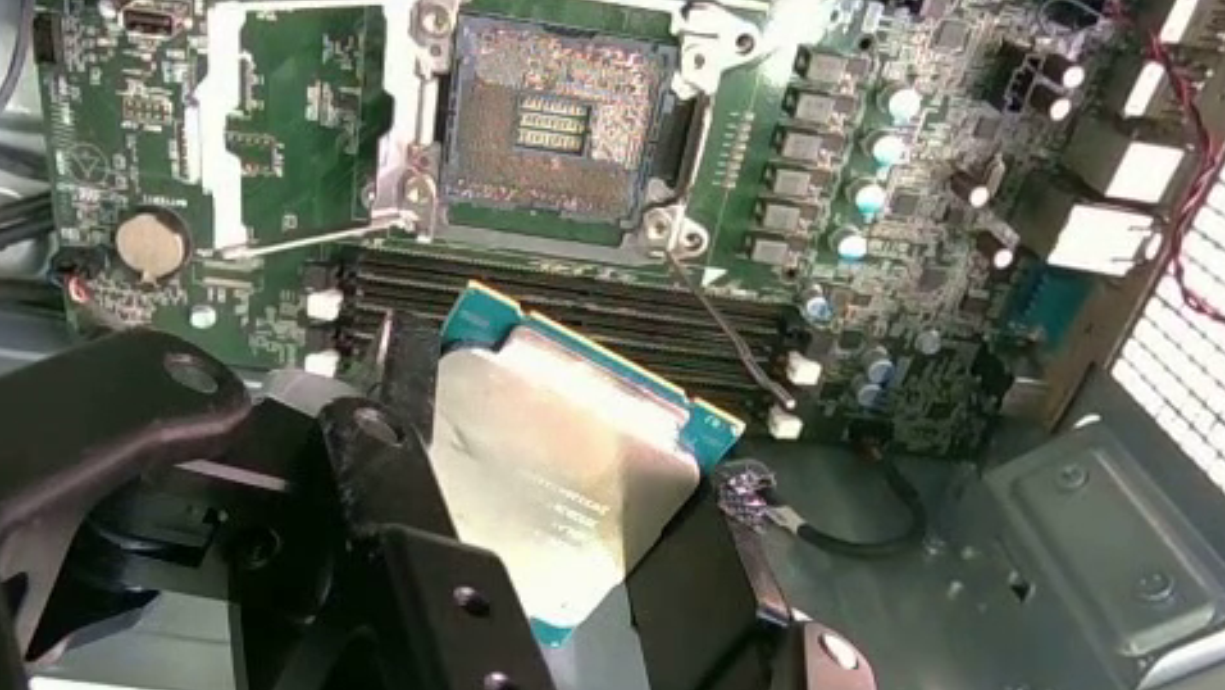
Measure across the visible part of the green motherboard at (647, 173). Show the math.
Real size ≈ 28.7 cm
Endpoints: (55, 173), (1059, 173)
Size in the image = 1059 − 55 = 1004 px
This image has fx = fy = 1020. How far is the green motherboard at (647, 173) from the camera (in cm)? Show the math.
Depth = focal length × real size / size in the image = 1020 × 28.7 / 1004 = 29.2 cm
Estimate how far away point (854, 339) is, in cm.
31.9
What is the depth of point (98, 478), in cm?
8.9
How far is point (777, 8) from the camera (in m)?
0.26
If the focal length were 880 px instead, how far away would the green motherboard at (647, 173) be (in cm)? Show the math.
Depth = focal length × real size / size in the image = 880 × 28.7 / 1004 = 25.2 cm
